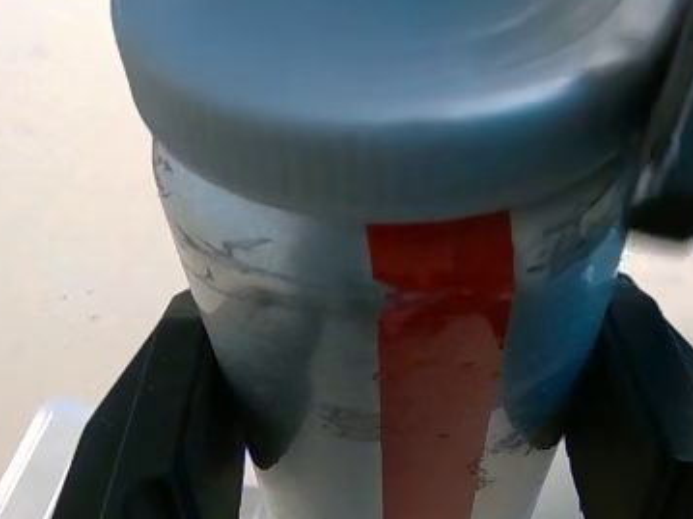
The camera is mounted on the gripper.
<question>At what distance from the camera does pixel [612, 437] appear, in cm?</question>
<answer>9.2</answer>
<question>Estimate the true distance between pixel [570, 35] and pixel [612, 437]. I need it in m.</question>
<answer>0.052</answer>
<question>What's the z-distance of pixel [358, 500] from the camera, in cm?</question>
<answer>9.8</answer>
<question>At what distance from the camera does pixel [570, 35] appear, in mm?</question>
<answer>61</answer>
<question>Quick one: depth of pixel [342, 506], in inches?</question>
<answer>4.0</answer>
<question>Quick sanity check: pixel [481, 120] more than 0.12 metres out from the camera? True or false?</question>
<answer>False</answer>
